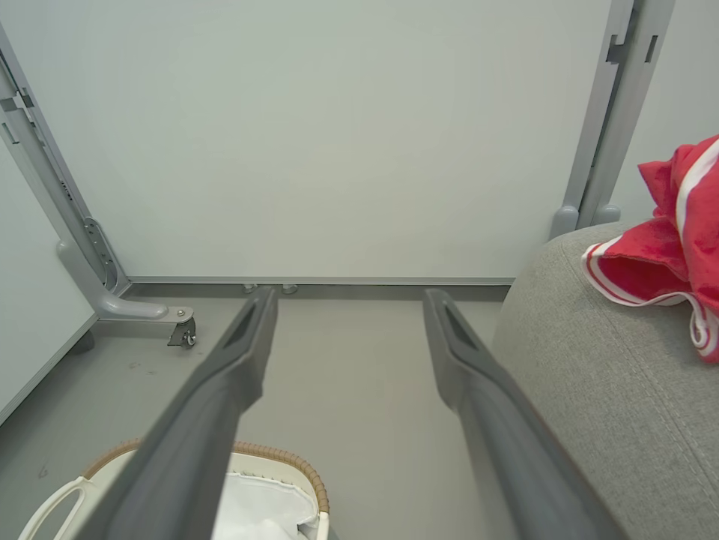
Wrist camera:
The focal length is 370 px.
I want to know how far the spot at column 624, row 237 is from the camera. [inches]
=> It's roughly 11.7 inches from the lens.
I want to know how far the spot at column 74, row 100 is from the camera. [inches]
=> It's roughly 24.2 inches from the lens.
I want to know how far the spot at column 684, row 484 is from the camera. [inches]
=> It's roughly 8.3 inches from the lens.
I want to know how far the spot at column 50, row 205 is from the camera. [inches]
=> It's roughly 24.5 inches from the lens.
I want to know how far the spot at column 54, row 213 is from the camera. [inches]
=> It's roughly 24.8 inches from the lens.
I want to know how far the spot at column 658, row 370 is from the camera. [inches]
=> It's roughly 10.2 inches from the lens.
